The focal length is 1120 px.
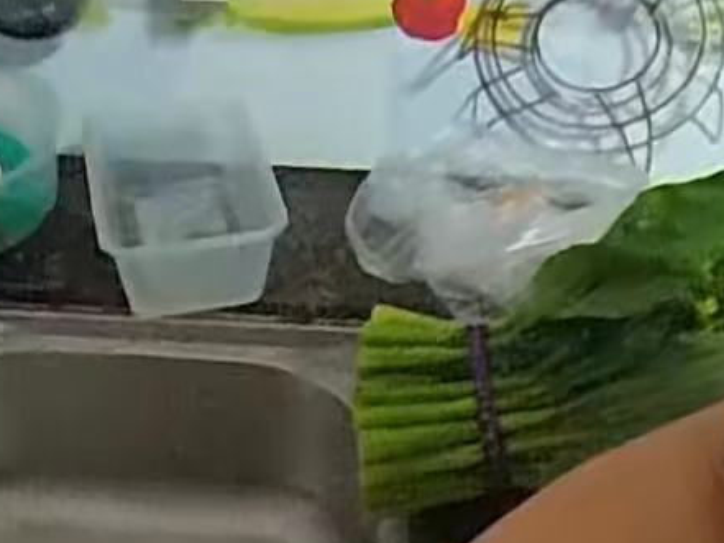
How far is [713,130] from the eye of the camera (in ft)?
2.843

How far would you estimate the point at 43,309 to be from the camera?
0.775 metres

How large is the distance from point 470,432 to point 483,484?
0.093ft

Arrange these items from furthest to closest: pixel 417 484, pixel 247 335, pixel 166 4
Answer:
pixel 166 4, pixel 247 335, pixel 417 484

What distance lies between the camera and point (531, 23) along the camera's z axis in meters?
0.858

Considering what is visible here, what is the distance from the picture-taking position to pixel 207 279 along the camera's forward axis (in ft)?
2.379

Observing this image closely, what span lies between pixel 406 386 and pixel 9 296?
31.2 cm

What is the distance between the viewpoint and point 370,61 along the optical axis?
88.5cm

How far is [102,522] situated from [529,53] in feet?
1.546

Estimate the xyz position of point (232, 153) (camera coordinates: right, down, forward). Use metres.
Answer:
(-0.105, -0.096, 0.907)

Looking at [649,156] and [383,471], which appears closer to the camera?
[383,471]

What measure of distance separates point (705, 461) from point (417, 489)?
0.854ft

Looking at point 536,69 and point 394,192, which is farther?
point 536,69

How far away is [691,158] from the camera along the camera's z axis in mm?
882

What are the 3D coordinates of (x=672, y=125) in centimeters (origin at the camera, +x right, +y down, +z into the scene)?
(24.4, -11.5, 88.0)

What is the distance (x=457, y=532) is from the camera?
603 mm

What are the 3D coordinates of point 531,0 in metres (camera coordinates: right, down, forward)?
(0.129, -0.206, 0.844)

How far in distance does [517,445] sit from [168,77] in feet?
1.470

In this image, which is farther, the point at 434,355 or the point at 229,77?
the point at 229,77

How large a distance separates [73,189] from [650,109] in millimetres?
445

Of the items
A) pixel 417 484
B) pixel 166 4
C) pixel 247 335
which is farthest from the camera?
pixel 166 4

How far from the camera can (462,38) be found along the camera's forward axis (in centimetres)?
84.4

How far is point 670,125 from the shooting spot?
88.1 centimetres
